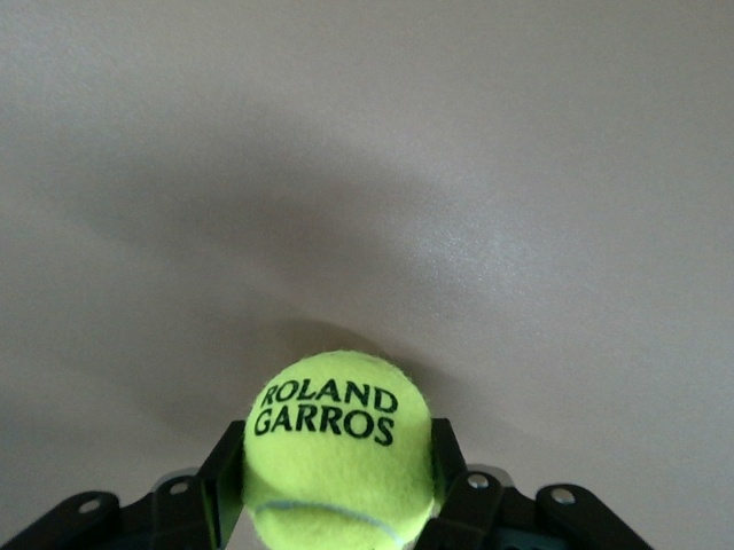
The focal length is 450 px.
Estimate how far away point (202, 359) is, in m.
0.161
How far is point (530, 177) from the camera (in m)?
0.155
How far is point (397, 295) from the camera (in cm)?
15.9
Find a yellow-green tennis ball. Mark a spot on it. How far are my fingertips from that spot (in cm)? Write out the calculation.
Where the fingertips would meet: at (340, 438), depth ≈ 16.4 cm
Yellow-green tennis ball: at (340, 476), depth ≈ 11.6 cm
Ahead = object depth − fingertip depth = 11.6 − 16.4 = -4.8 cm
Right of the fingertips ≈ 0.3 cm
Down from the fingertips ≈ -0.7 cm
Total distance = √(ahead² + right² + down²) = √((-4.8)² + 0.3² + (-0.7)²) = 4.9 cm
